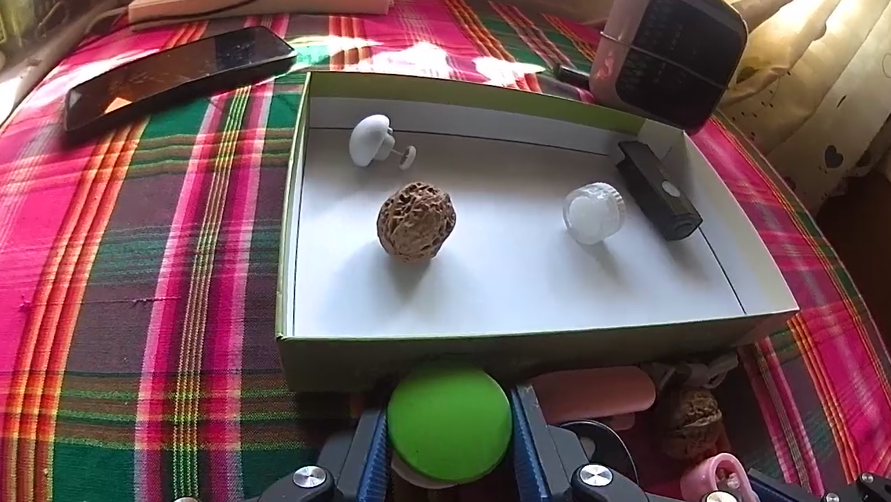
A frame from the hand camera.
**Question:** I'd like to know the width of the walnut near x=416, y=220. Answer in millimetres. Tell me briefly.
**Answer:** Something like 27 mm.

